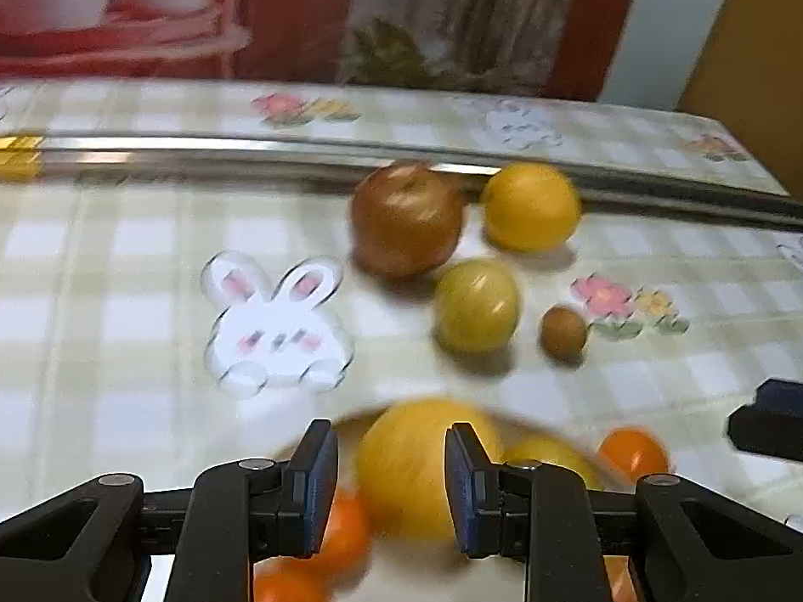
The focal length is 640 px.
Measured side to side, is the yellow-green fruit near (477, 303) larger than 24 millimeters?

Yes.

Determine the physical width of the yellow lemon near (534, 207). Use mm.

61

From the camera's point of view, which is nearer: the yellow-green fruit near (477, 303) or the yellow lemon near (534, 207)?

yellow-green fruit

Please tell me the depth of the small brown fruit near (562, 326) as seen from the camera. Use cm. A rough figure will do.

33

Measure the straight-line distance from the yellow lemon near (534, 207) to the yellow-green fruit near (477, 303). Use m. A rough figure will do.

0.10

